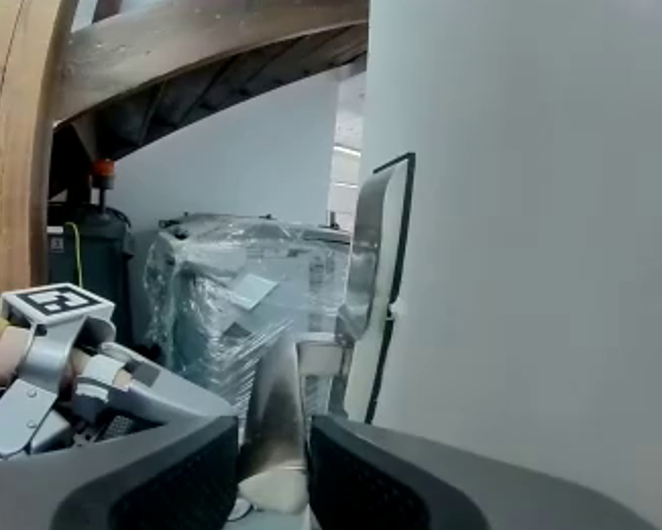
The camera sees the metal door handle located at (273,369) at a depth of 13.3 cm.
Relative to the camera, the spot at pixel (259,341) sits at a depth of 85.5 cm.
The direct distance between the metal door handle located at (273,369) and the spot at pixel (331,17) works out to 108.4 cm.
